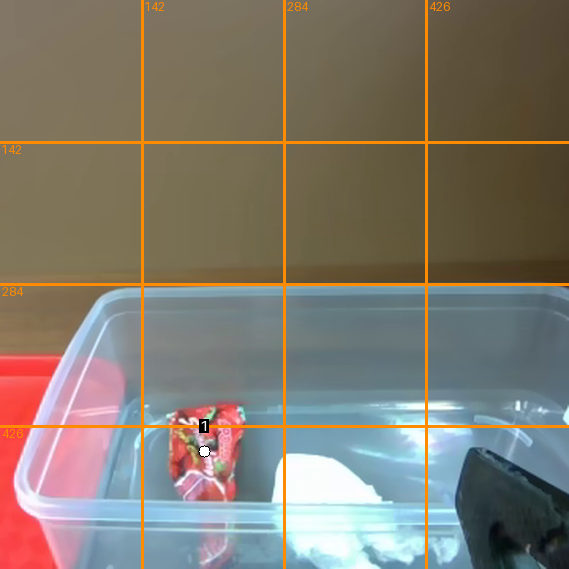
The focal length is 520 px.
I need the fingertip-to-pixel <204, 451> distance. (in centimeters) 25.1 cm
